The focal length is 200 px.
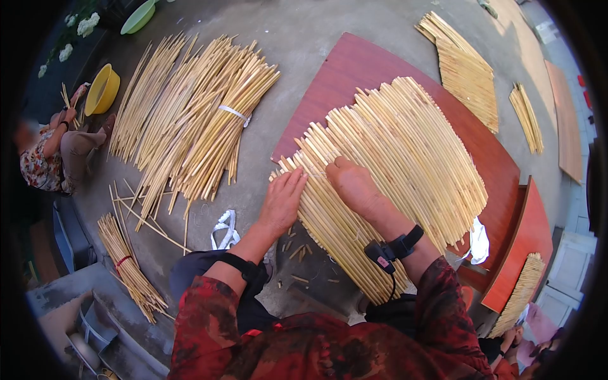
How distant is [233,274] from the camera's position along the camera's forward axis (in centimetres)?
27.5

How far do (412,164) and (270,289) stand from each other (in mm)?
652

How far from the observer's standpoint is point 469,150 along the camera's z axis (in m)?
0.422

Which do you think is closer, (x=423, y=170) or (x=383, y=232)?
(x=383, y=232)

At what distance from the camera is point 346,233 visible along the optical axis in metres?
0.438

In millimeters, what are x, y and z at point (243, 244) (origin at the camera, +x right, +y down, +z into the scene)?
(-110, 101, 330)

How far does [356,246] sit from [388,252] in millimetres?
131

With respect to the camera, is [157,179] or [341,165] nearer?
[341,165]

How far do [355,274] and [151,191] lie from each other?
830 mm

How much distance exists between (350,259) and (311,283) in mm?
302

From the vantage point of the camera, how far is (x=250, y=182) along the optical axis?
0.657 m

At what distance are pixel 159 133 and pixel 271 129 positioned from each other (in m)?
0.488

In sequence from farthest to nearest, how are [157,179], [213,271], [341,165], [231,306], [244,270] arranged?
[157,179] → [341,165] → [244,270] → [213,271] → [231,306]

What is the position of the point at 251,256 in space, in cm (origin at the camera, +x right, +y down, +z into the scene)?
(-9.1, 11.8, 31.6)

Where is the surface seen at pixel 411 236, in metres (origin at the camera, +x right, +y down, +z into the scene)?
(0.177, 0.079, 0.280)

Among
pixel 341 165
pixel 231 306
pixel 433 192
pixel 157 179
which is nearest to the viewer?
pixel 231 306

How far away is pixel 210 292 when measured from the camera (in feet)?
0.747

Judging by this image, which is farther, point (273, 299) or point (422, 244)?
point (273, 299)

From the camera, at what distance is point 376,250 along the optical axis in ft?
1.057

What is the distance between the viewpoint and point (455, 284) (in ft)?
0.697

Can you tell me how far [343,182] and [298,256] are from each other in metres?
0.428

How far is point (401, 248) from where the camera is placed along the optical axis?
285 mm

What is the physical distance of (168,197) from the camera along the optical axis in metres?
0.678
